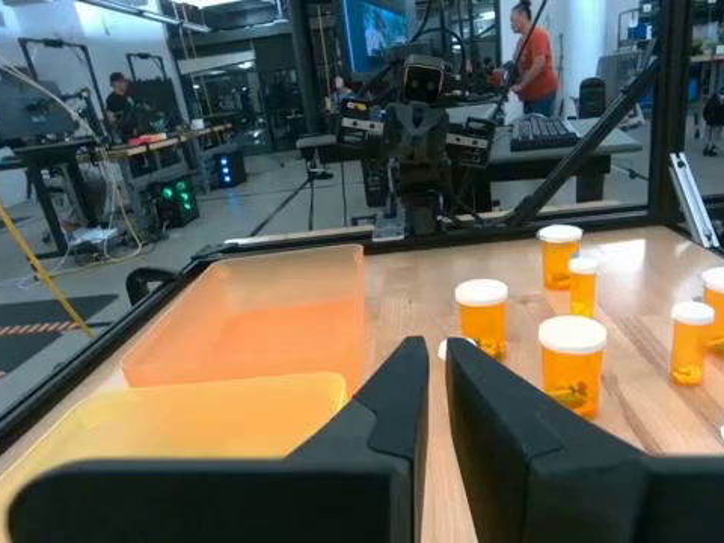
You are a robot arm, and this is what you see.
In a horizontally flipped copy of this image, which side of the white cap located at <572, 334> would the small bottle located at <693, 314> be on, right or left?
left

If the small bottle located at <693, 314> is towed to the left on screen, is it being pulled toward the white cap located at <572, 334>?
yes

